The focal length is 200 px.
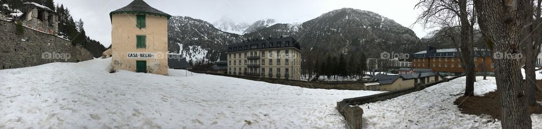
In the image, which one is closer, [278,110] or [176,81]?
[278,110]

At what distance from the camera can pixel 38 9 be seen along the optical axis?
86.4 feet

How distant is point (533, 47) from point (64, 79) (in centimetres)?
1974

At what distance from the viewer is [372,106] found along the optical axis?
9.10 metres

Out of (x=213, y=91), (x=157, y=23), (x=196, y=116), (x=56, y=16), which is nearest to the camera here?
(x=196, y=116)

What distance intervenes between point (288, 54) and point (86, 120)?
41.6 metres

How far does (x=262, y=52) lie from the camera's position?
5138 centimetres

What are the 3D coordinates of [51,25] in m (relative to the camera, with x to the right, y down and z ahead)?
(-30.23, -5.39, 28.17)

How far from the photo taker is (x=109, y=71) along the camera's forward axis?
59.4ft

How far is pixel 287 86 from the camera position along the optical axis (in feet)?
57.6

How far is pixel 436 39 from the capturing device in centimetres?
1284

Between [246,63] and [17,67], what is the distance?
42.7m

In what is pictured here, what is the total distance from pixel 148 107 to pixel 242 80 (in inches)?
495

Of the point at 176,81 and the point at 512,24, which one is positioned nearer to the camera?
the point at 512,24

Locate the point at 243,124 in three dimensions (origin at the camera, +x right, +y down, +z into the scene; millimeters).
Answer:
(-910, 1940, 6676)

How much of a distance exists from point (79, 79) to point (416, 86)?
18.7 metres

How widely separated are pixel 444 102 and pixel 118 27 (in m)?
24.0

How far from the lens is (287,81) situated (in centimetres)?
2059

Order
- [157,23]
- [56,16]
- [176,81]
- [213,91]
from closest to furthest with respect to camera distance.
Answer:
[213,91] < [176,81] < [157,23] < [56,16]

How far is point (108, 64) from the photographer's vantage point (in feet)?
78.1

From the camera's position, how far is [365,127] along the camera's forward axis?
6.93 metres

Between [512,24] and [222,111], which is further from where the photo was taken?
[222,111]

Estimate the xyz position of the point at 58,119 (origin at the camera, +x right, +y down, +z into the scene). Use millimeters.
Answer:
(-5635, 1459, 5434)
